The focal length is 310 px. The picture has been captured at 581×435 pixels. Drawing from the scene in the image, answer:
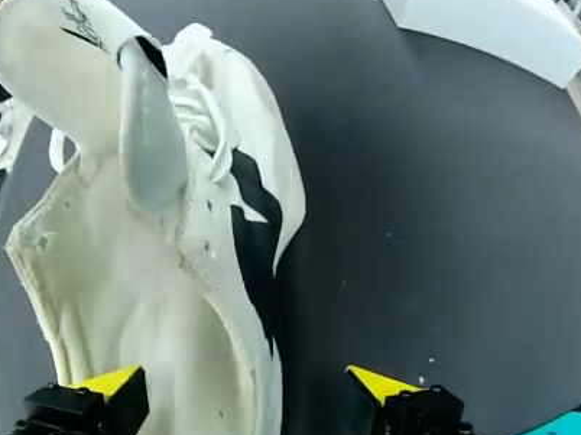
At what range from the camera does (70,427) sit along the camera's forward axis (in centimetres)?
4.9

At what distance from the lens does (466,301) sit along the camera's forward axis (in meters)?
0.179

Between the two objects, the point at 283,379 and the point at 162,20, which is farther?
the point at 162,20

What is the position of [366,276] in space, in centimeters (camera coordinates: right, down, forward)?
(4.7, 3.5, 18.2)

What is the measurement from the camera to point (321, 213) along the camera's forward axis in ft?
0.641

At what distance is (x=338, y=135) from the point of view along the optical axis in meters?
0.218

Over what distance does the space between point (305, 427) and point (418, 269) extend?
0.394 ft

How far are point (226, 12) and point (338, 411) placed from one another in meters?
0.376

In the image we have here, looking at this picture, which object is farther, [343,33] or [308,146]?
[343,33]

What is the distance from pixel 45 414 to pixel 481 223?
0.263 meters

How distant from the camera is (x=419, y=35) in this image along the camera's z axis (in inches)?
10.93

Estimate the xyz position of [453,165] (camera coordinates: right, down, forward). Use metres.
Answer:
(0.128, -0.044, 0.215)

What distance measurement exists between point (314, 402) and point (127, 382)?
0.374 feet

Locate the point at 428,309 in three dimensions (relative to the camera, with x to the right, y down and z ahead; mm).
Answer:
(90, 55, 176)

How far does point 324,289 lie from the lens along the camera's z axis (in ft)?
0.584

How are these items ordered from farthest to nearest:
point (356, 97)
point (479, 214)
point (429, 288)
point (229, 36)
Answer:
point (229, 36) > point (356, 97) > point (479, 214) > point (429, 288)

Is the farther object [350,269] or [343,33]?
[343,33]

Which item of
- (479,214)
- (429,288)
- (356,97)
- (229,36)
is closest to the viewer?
(429,288)

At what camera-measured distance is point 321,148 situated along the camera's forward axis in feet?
0.699

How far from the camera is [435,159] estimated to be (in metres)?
0.216

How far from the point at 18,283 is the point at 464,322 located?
1.104 ft

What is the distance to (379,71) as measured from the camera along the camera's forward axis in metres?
0.247

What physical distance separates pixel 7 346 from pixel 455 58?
50.7 centimetres
